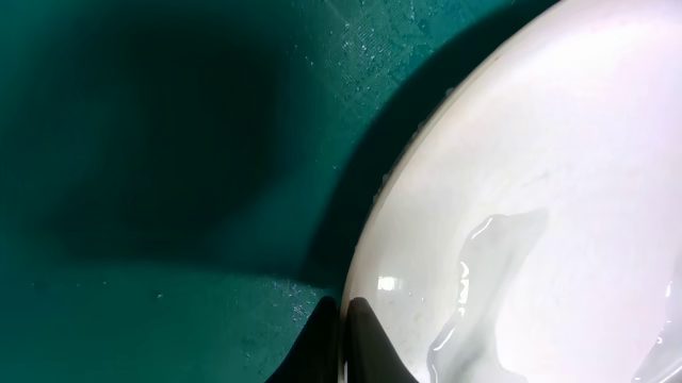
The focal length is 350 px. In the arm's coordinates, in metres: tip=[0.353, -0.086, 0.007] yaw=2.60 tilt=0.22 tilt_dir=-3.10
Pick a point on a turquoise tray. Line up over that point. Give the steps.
Turquoise tray: at (352, 43)
Where the gripper would land: (331, 285)
Offset right in the picture ≈ 0.005 m
Offset up in the picture ≈ 0.069 m
Picture right, in the arm's axes = (cos(yaw), sin(yaw)) = (cos(2.60), sin(2.60)) = (-0.857, 0.516)
Picture up, in the arm's axes = (-sin(yaw), cos(yaw)) = (-0.516, -0.857)
Move = offset right × picture right + offset up × picture up = 0.005 × (-0.857, 0.516) + 0.069 × (-0.516, -0.857) = (-0.040, -0.057) m
Goal = tip + move = (0.353, -0.086) + (-0.040, -0.057) = (0.313, -0.143) m
Length of the move = √((-0.040)² + (-0.057)²) = 0.070 m
Lined up already (within 0.02 m)? 0.070 ≥ 0.02, so no
